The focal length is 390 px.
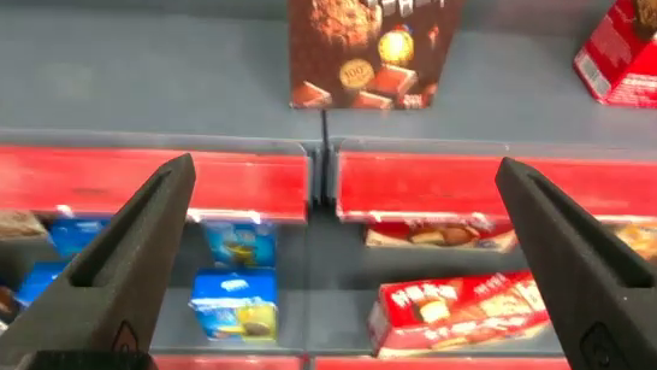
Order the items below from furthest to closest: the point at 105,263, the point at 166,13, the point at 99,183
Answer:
the point at 166,13, the point at 99,183, the point at 105,263

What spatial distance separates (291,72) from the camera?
0.229 metres

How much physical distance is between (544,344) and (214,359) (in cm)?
46.9

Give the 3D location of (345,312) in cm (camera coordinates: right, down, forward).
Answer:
(2.6, 19.0, 58.7)

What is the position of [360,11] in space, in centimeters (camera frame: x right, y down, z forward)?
(1.6, -9.0, 20.2)

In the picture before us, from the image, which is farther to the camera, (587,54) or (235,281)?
(235,281)

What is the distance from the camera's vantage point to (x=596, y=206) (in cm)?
25.5

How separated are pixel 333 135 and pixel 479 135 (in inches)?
3.61

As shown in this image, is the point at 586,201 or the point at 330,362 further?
the point at 330,362

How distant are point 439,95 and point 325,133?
87 millimetres

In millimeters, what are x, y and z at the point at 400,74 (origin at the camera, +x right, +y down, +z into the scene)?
(42, -66, 234)

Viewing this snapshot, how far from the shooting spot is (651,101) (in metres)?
0.271

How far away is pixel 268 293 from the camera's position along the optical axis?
18.27 inches

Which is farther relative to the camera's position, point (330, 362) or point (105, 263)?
point (330, 362)

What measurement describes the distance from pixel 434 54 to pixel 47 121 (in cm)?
23.3

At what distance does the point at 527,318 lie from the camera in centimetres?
52.2

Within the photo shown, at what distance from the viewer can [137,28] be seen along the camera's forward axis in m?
0.298

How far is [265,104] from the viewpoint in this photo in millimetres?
254

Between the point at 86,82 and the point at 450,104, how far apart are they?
24.4 centimetres

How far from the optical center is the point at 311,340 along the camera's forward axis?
1.835ft

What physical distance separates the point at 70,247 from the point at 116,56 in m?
0.324

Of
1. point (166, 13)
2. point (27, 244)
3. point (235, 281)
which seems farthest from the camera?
point (27, 244)

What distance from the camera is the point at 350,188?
24.5 centimetres
